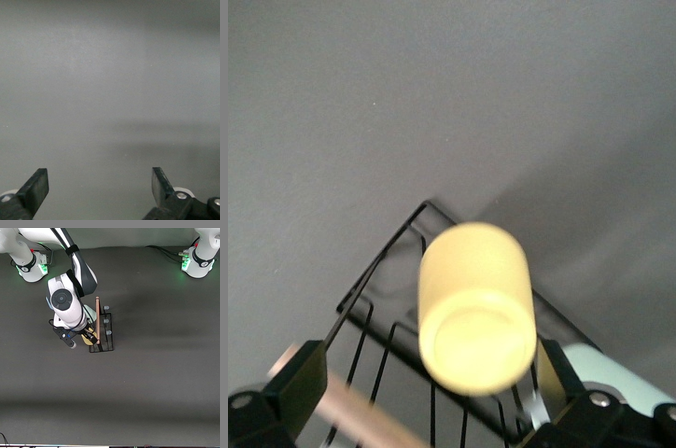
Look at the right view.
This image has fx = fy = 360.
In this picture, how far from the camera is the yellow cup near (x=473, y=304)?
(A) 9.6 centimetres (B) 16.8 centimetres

B

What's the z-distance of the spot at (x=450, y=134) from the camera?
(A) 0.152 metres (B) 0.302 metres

B

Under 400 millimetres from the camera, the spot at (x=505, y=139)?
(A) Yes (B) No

A

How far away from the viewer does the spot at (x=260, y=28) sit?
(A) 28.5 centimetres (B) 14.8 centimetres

A

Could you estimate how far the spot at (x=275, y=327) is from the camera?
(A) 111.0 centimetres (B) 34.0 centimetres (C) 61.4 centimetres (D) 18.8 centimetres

B

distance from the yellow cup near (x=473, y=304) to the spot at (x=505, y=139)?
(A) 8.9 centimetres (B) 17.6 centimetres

B

